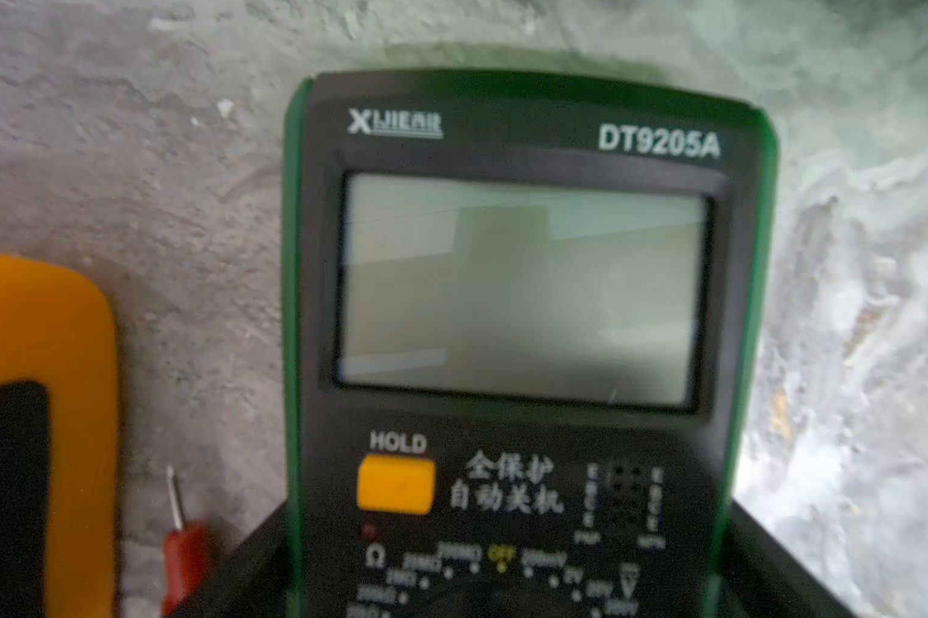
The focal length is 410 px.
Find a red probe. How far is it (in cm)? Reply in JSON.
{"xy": [185, 544], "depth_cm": 9.3}
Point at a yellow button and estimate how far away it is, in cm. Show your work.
Pixel: (395, 481)
Opposite edges: (358, 481), (433, 487)
Span in pixels = √((433 − 358)² + (487 − 481)²) = 75 px
True span ≈ 1.2 cm
Distance = focal length × true span ÷ span in pixels = 410 × 1.2 ÷ 75 = 6.6 cm
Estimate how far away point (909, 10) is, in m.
0.093
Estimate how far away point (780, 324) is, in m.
0.096
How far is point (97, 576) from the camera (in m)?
0.088
